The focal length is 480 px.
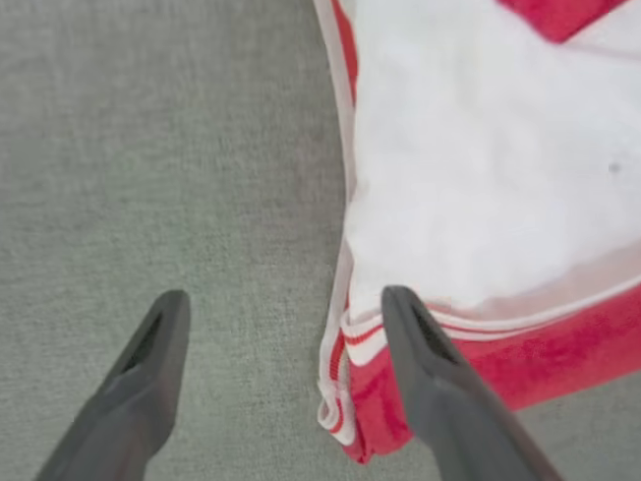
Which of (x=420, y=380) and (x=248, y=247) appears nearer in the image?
(x=420, y=380)

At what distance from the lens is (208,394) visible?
0.523ft

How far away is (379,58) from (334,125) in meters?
0.022

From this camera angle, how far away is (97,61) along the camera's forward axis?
0.129m

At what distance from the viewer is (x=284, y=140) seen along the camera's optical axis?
0.134m

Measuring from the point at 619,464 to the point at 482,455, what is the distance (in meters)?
0.144

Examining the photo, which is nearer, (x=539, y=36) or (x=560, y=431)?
(x=539, y=36)

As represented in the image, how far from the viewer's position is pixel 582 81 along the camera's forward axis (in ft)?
0.412

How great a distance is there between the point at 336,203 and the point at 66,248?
82mm

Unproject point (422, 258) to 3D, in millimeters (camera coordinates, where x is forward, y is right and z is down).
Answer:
(138, 28, 5)

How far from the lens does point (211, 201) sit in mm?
138

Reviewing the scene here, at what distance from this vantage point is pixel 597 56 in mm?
125

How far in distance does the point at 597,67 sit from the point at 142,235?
13.1cm

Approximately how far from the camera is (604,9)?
0.122 metres

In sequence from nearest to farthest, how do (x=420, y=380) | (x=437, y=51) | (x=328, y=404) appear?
(x=420, y=380), (x=437, y=51), (x=328, y=404)

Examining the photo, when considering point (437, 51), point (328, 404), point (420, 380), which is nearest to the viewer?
point (420, 380)

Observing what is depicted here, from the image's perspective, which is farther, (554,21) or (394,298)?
(554,21)

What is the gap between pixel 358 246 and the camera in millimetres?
136

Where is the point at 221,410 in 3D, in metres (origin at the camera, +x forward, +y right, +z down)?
(0.162, -0.033, 0.056)

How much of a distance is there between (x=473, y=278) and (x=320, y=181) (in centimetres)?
5.2

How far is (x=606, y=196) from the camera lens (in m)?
0.137

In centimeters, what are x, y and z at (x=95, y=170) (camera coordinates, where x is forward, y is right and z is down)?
(13.6, -6.5, -2.0)
